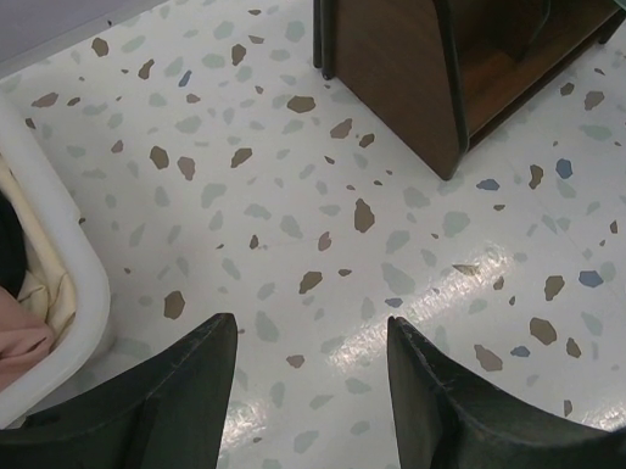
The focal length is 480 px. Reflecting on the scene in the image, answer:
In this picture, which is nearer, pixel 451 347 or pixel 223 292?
pixel 451 347

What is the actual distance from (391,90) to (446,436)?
276mm

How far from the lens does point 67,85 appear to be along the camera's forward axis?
0.38m

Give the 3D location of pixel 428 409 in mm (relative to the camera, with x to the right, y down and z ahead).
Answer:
(21, 32, 86)

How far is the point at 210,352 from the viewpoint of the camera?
0.381 ft

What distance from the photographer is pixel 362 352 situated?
298mm

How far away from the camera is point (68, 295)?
224 mm

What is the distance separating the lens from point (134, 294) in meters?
0.32

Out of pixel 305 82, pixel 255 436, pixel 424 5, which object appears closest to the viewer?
pixel 424 5

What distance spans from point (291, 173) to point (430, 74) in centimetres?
12.2

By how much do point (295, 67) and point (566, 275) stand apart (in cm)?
25.1

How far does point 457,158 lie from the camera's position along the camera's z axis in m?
0.30

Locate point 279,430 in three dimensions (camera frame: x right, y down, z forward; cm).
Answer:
(-2.0, 11.9, 28.6)

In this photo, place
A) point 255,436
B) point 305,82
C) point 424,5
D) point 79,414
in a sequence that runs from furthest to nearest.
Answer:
point 305,82 > point 255,436 > point 424,5 > point 79,414

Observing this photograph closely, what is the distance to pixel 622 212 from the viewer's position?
31.7cm

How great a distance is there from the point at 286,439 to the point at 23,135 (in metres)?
0.22

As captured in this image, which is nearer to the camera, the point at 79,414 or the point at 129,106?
the point at 79,414

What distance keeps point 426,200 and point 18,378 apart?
254 millimetres

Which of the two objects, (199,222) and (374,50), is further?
(199,222)

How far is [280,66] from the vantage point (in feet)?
1.24

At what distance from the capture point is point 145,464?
77mm

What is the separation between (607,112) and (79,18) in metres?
0.43

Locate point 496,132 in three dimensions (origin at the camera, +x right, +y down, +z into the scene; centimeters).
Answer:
(13.5, -7.5, 34.5)
